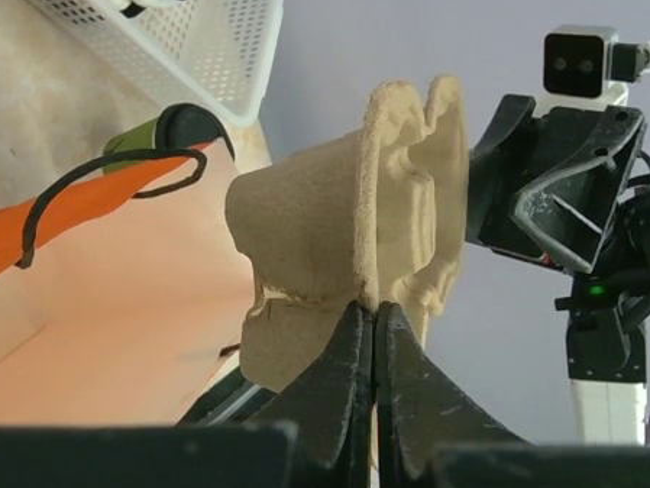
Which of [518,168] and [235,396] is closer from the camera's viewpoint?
[518,168]

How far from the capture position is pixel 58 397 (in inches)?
17.38

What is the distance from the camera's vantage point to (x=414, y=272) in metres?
0.186

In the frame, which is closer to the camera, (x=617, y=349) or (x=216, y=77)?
(x=617, y=349)

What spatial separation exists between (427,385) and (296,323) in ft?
0.298

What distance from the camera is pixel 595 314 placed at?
1.398 ft

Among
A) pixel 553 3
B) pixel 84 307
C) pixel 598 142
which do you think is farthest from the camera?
pixel 553 3

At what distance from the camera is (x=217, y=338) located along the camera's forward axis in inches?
15.75

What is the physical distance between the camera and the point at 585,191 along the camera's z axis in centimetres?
34.6

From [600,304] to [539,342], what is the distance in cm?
46.7

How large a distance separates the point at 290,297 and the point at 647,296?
338mm

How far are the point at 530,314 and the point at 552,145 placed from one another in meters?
0.535

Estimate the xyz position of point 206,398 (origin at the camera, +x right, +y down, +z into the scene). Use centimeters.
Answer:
(-13.2, 17.5, 72.5)

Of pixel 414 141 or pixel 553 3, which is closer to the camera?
pixel 414 141

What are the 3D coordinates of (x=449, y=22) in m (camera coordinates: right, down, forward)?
(0.161, -0.285, 0.788)

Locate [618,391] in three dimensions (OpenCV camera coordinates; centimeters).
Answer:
(21.8, 11.0, 44.9)

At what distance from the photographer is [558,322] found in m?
0.842

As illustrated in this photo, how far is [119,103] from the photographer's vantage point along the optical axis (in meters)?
0.678

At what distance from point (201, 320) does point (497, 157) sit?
0.225m

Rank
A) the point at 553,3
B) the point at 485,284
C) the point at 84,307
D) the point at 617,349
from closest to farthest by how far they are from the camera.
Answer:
the point at 617,349 < the point at 84,307 < the point at 553,3 < the point at 485,284

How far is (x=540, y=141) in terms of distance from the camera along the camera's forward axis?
1.250 ft

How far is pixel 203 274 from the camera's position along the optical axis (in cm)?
45.6
